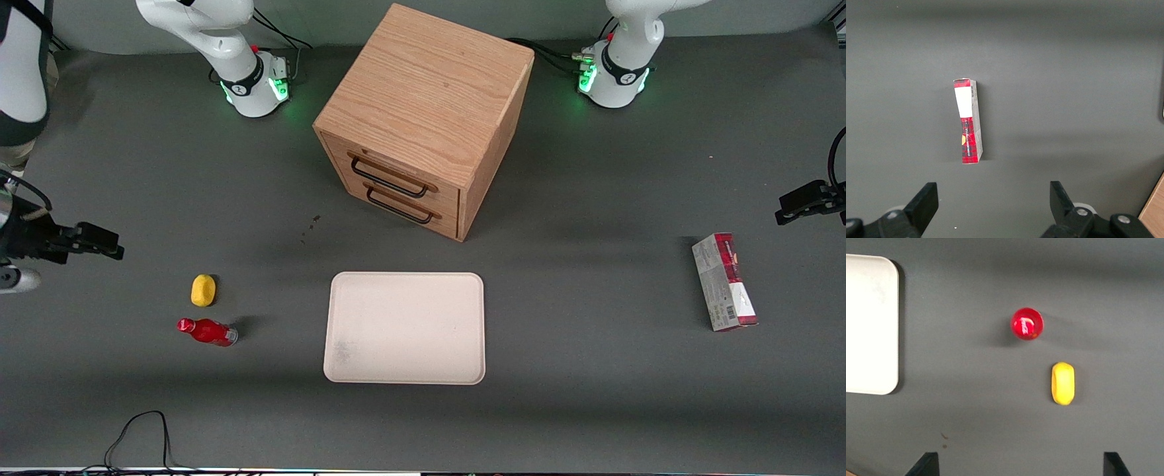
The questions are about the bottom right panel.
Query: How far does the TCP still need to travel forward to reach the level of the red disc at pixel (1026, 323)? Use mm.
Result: 219 mm
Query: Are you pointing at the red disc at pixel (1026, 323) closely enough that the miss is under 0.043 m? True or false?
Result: false
